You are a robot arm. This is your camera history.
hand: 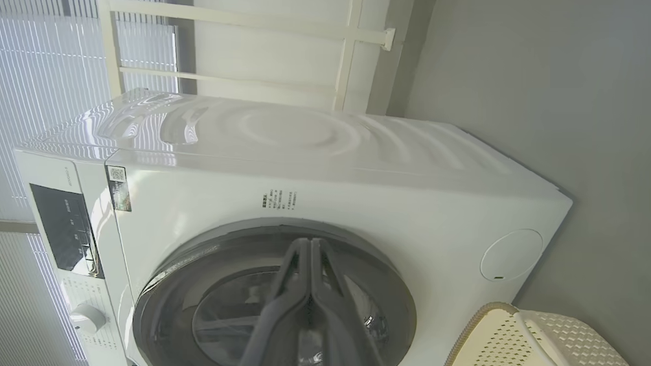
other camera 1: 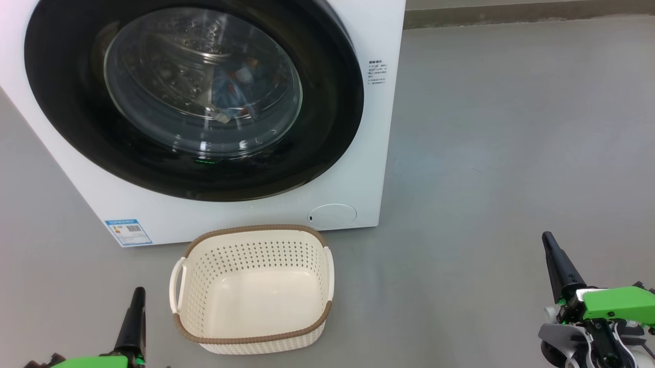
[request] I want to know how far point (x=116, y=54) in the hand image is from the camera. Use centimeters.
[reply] 103.5 cm.
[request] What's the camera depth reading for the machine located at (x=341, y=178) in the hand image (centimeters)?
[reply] 44.0 cm.
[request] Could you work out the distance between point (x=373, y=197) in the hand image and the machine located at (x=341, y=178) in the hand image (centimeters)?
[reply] 5.3 cm.
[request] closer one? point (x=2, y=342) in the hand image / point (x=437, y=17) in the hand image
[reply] Point (x=437, y=17) in the hand image.
